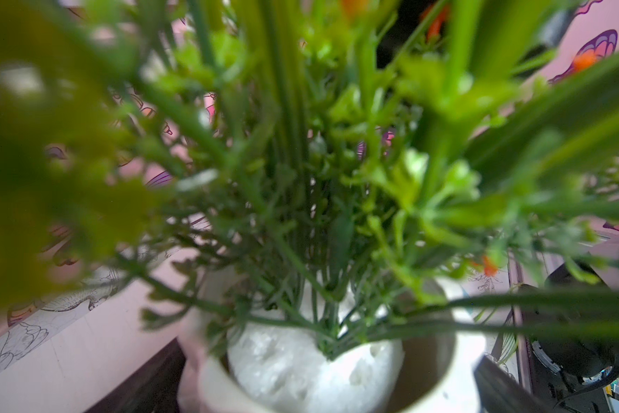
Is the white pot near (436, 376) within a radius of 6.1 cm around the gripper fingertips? yes
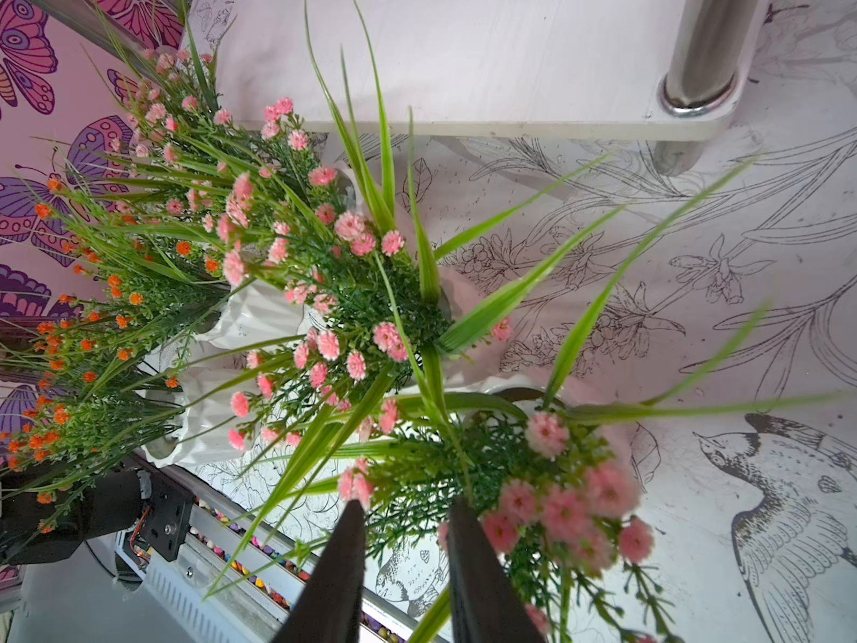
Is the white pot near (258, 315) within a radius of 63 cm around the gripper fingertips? yes
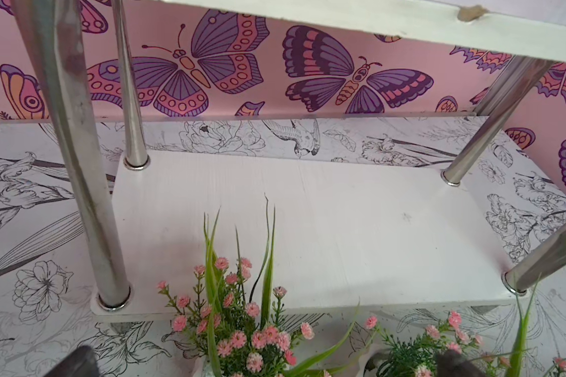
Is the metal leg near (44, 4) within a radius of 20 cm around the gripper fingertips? yes
